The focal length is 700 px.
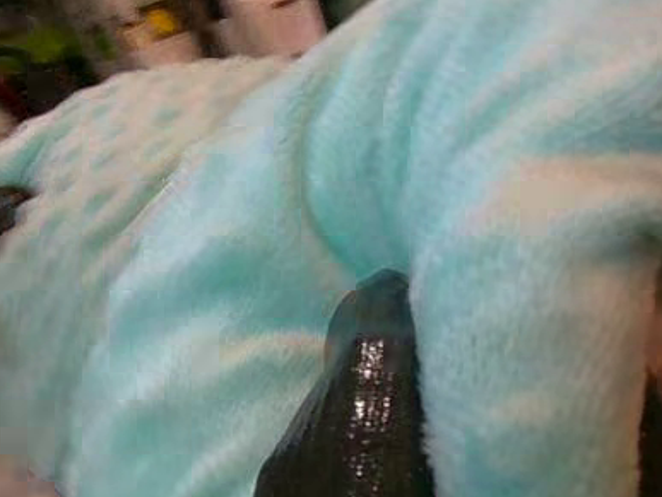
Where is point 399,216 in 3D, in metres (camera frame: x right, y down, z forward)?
(0.010, -0.004, 0.096)

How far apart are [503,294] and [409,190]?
3.8 centimetres

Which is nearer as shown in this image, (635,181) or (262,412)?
(635,181)

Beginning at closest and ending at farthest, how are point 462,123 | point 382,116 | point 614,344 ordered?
point 614,344 < point 462,123 < point 382,116

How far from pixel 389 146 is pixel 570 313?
5.0cm

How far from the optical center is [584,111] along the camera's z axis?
67 mm

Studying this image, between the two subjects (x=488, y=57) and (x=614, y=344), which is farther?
(x=488, y=57)

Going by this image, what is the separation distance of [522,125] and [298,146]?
0.164 feet

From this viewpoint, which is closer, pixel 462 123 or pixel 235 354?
pixel 462 123

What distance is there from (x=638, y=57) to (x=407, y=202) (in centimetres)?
3.6

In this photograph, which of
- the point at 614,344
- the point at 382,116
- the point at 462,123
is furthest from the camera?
the point at 382,116

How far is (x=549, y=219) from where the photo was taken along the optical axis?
59 millimetres

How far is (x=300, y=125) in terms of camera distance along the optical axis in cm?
11.6

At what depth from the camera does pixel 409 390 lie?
2.53 inches

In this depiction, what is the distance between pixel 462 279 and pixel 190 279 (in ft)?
0.219

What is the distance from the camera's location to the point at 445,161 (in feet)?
0.274

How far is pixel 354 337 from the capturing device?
2.93 inches

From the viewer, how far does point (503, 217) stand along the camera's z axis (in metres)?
0.062

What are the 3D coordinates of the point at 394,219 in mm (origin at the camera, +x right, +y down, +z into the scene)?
(9, -4, 98)

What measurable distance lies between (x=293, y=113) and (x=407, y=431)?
6.9 cm

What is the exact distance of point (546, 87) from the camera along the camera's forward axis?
0.073m

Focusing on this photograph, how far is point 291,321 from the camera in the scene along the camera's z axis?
0.108 metres

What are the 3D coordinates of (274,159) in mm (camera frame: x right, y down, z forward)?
(-9, -15, 117)
